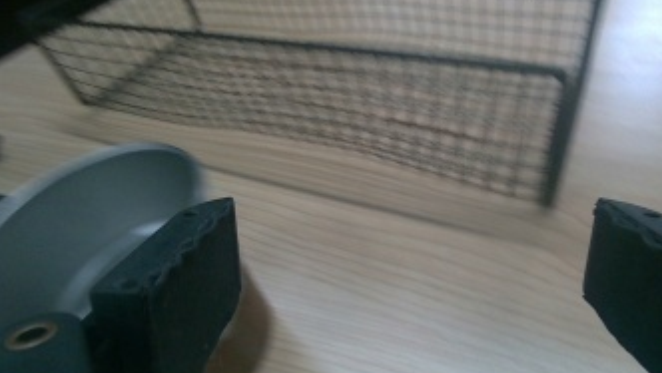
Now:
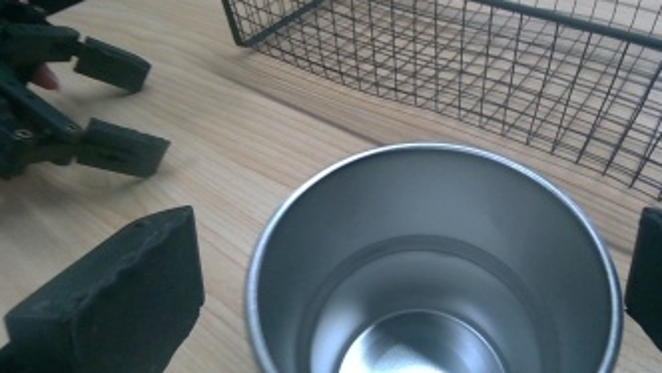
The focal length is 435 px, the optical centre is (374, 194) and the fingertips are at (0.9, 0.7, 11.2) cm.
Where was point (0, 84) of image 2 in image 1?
out of view
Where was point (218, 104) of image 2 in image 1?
[64, 158]
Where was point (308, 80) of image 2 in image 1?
[153, 126]
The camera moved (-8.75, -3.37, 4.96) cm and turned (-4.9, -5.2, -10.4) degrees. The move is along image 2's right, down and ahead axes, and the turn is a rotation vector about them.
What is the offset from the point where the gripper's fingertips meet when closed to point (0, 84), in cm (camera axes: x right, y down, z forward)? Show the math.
In image 1: out of view, so can't triangulate
Depth by eye ≈ 20.0 cm
Right of the camera = (x - centre x) * depth / focal length = (0 - 374) * 20.0 / 435 = -17.2 cm
Down from the camera = (y - centre y) * depth / focal length = (84 - 194) * 20.0 / 435 = -5.1 cm
From the fingertips = (right, down, depth) - fingertips = (-17.2, -5.1, 20.0) - (0.9, 0.7, 11.2) = (-18.1, -5.8, 8.8) cm
Would the fingertips close on that exact spot? no
